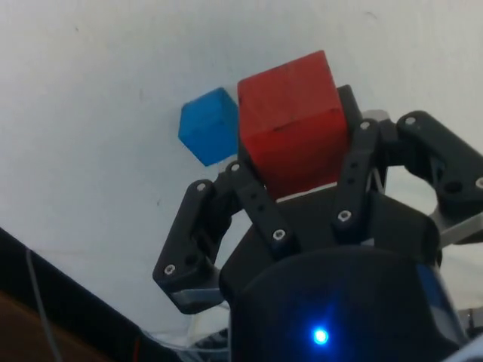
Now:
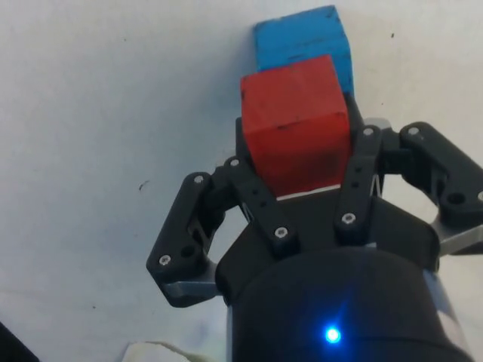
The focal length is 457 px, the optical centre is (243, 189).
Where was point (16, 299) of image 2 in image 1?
[110, 286]
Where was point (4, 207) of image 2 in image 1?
[84, 229]
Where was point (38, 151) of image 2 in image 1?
[93, 195]
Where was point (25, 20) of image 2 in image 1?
[63, 131]
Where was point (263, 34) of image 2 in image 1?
[184, 113]
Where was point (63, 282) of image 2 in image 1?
[135, 270]
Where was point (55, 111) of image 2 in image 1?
[94, 171]
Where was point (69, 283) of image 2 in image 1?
[139, 271]
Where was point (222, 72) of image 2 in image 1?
[176, 132]
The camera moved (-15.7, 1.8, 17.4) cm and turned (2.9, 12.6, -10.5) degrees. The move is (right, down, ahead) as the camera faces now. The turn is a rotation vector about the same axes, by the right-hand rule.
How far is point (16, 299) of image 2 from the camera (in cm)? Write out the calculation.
In image 1: (110, 286)
Lens distortion: small
Without the rotation = (110, 286) rotated by (-2.9, -12.6, 10.5) degrees = (-31, 283)
Shift in x = -31 - 16 = -47 px
Pixels from centre = -31 - 243 = -274 px
Depth = (focal length * move right - pixels from centre * move ahead) / shift = (457 * (-15.7) - (-274) * 17.4) / (-47) = (-7174.9 - (-4767.6)) / (-47) = -2407.3 / (-47) = 51.2 cm
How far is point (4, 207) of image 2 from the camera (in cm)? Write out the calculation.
In image 1: (84, 229)
Lens distortion: small
Without the rotation = (84, 229) rotated by (-2.9, -12.6, 10.5) degrees = (-48, 215)
Shift in x = -48 - 4 = -52 px
Pixels from centre = -48 - 243 = -291 px
Depth = (focal length * move right - pixels from centre * move ahead) / shift = (457 * (-15.7) - (-291) * 17.4) / (-52) = (-7174.9 - (-5063.4)) / (-52) = -2111.5 / (-52) = 40.6 cm
